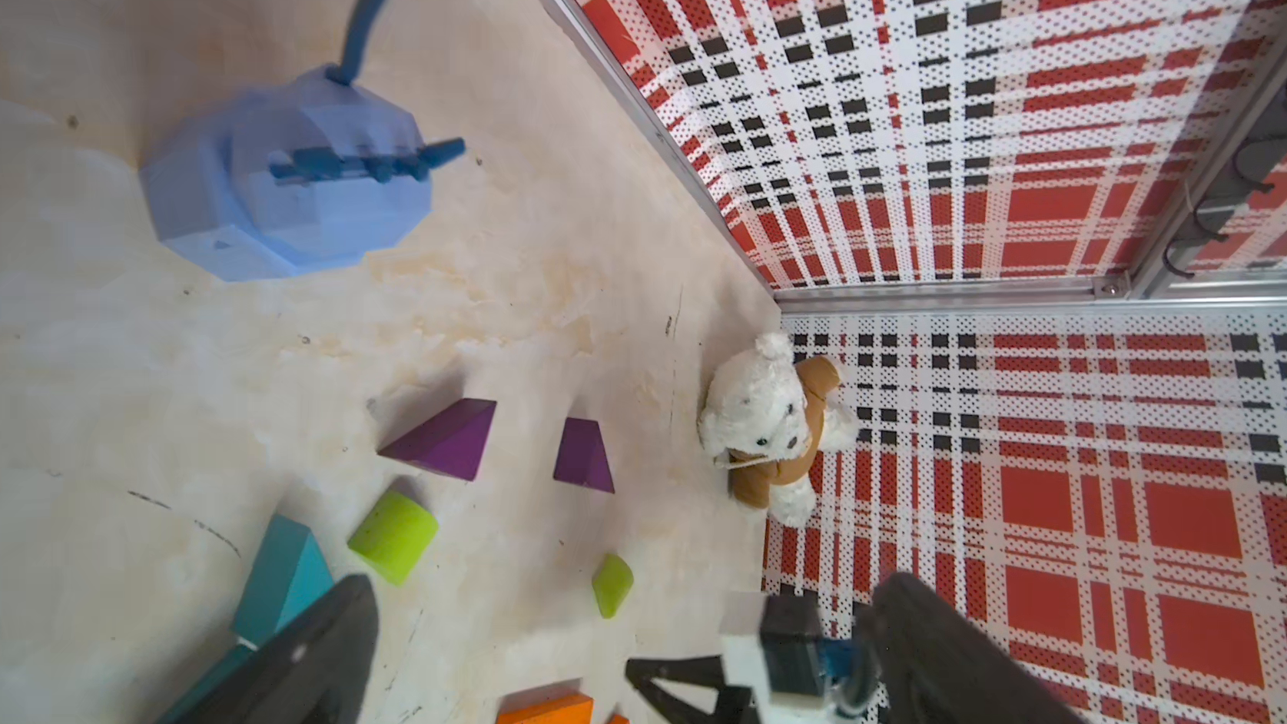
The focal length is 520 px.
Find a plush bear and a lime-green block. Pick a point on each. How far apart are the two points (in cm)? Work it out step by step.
Plush bear: at (767, 421), depth: about 55.6 cm
Lime-green block: at (393, 536), depth: about 25.1 cm
Difference across the image: about 26.6 cm
Depth difference = 55.6 - 25.1 = 30.5 cm
Straight-line distance = sqrt(difference across the image^2 + depth difference^2) = sqrt(26.6^2 + 30.5^2) = 40.5 cm
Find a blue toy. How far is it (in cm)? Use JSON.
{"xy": [286, 184], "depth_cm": 14.3}
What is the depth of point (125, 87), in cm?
18.0
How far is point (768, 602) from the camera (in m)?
0.262
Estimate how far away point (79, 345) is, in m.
0.170
